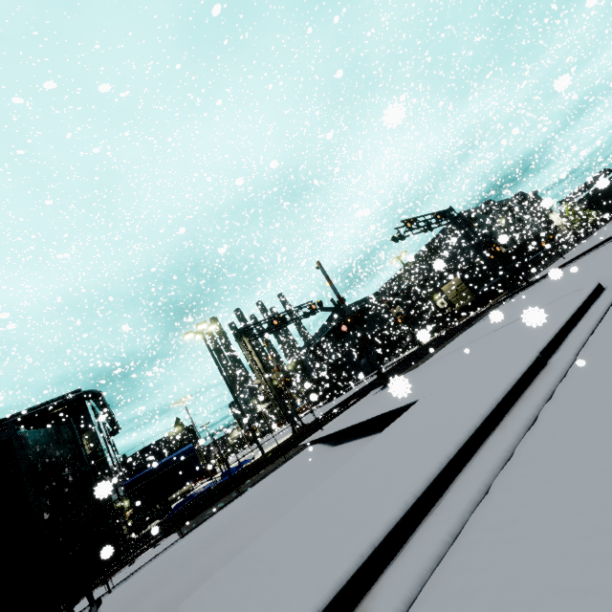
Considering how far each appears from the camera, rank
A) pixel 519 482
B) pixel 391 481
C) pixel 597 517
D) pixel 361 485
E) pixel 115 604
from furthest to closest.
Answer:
pixel 115 604
pixel 361 485
pixel 391 481
pixel 519 482
pixel 597 517

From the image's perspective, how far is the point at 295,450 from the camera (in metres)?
13.0

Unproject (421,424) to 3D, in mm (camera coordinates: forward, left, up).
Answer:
(5234, -1971, -2020)

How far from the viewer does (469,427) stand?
3.69 meters

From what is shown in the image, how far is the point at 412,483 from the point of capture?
3.20m

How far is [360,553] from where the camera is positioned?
257cm

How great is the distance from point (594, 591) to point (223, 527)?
9641 millimetres

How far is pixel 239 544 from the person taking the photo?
6.81 metres

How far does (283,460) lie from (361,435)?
13.9 ft

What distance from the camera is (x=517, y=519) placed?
7.64 ft

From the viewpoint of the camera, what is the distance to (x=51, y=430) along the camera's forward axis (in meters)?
5.56

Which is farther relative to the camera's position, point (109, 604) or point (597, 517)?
point (109, 604)

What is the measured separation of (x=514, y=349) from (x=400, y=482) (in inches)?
170

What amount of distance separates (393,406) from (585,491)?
20.7ft

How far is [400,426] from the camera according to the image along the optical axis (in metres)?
5.95

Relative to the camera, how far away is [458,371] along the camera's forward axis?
757 centimetres

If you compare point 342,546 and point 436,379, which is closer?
point 342,546

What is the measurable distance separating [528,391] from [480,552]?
9.18 feet

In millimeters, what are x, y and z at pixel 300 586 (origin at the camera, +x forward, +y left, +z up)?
(2691, 46, -2469)

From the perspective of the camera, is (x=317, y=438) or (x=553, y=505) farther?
(x=317, y=438)

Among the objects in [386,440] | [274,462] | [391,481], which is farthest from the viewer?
[274,462]

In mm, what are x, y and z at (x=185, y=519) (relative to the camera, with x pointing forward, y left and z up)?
(10984, 4308, -7672)

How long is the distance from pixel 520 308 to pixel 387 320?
37012 mm
